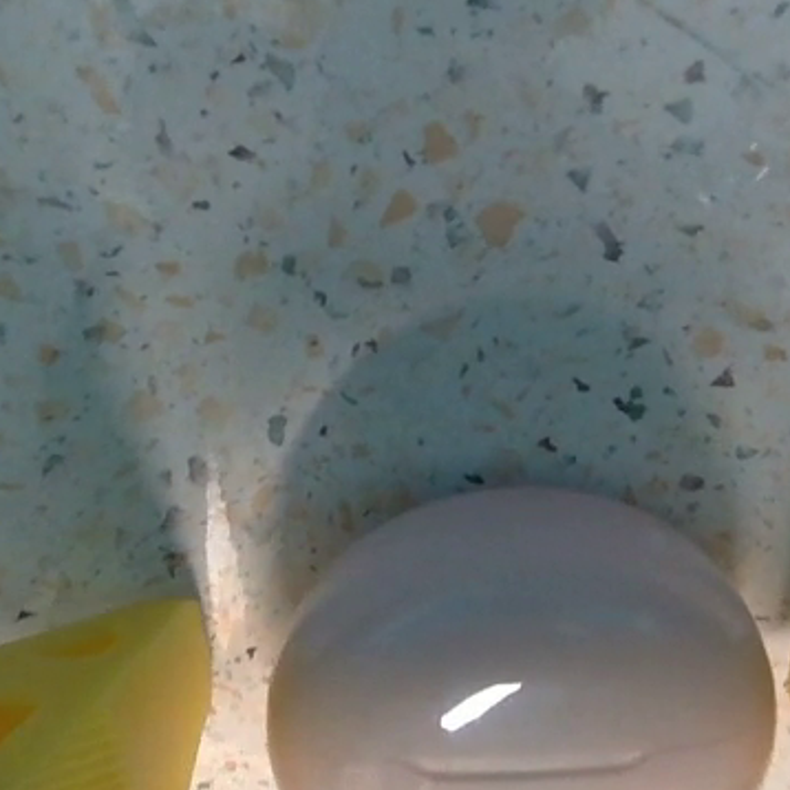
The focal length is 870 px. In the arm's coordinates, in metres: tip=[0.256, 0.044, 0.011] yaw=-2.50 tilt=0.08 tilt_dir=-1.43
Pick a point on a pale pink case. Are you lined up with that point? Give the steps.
Pale pink case: pixel (521, 722)
Going straight down, the gripper lands at: (499, 643)
Offset right in the picture ≈ 0.001 m
Offset up in the picture ≈ 0.008 m (measured parallel to the ground, though from here the point appears below the landing spot)
Picture right, in the arm's axes = (cos(yaw), sin(yaw)) = (cos(-2.50), sin(-2.50)) = (-0.801, -0.598)
Picture up, in the arm's axes = (-sin(yaw), cos(yaw)) = (0.598, -0.801)
Move = offset right × picture right + offset up × picture up = 0.001 × (-0.801, -0.598) + 0.008 × (0.598, -0.801) = (0.004, -0.007) m
New position = tip + move = (0.256, 0.044) + (0.004, -0.007) = (0.260, 0.037) m
Length of the move = √(0.004² + (-0.007)²) = 0.008 m
Lined up (within 0.02 m)? 0.008 < 0.02, so yes
